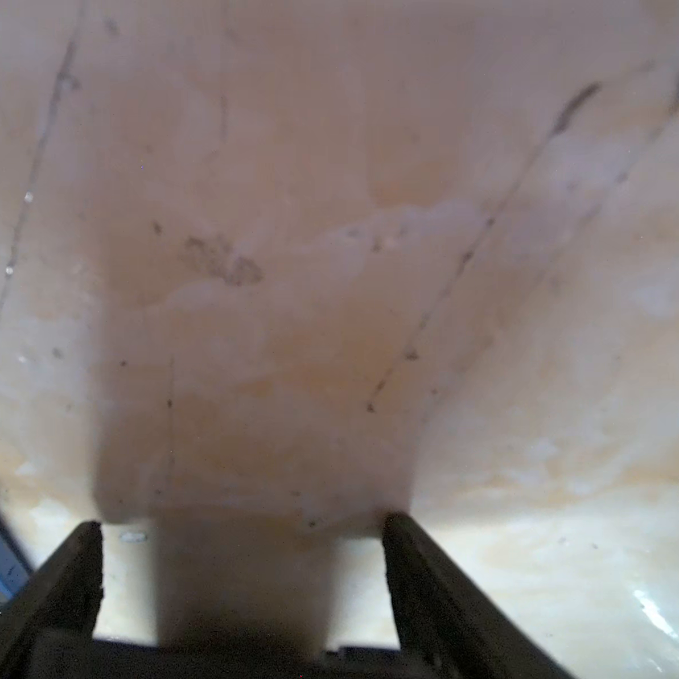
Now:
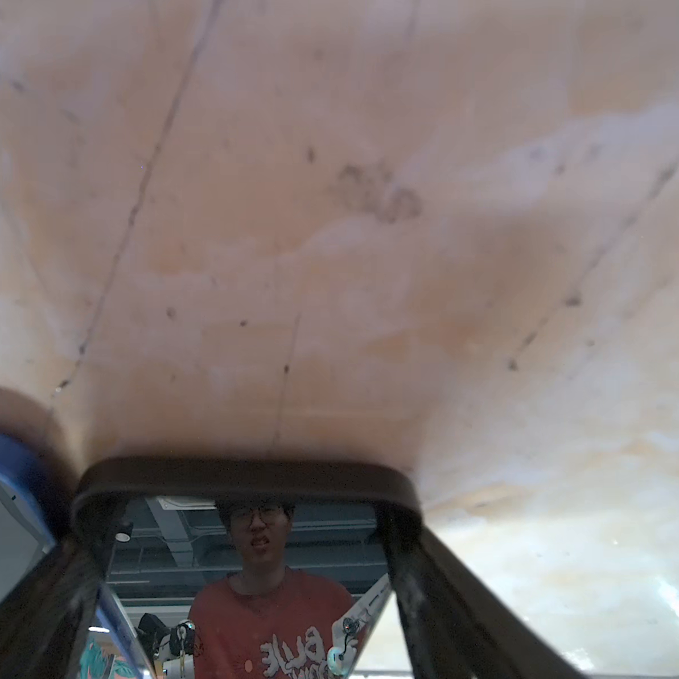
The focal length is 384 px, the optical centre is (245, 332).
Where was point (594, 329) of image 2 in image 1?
[435, 380]
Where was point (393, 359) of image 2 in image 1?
[263, 399]
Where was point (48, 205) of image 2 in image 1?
out of view
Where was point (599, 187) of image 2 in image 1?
[411, 264]
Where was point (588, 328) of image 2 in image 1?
[429, 378]
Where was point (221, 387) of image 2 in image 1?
[113, 417]
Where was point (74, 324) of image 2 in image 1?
out of view
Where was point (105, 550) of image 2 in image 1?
moved
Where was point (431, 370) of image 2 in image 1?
[299, 409]
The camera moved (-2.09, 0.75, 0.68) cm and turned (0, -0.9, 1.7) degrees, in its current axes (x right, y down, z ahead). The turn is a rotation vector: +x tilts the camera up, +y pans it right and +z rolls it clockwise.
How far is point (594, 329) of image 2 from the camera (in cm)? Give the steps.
Match in image 1: (435, 380)
Lens distortion: small
Without the rotation = (435, 380) rotated by (0, 0.9, -1.7) degrees = (444, 375)
Parallax in x = 444 − 594 = -150 px
Pixels from centre = 444 − 245 = 199 px
Depth = (focal length × move right − pixels from centre × move ahead) ÷ parallax = (384 × (-2.09) − 199 × 0.68) ÷ (-150) = (-802.56 − 135.32) ÷ (-150) = -937.88 ÷ (-150) = 6.3 cm
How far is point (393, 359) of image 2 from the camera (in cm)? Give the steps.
Match in image 1: (263, 399)
Lens distortion: small
Without the rotation = (263, 399) rotated by (0, 0.9, -1.7) degrees = (271, 398)
Parallax in x = 271 − 393 = -122 px
Pixels from centre = 271 − 245 = 26 px
Depth = (focal length × move right − pixels from centre × move ahead) ÷ parallax = (384 × (-2.09) − 26 × 0.68) ÷ (-122) = (-802.56 − 17.68) ÷ (-122) = -820.24 ÷ (-122) = 6.7 cm
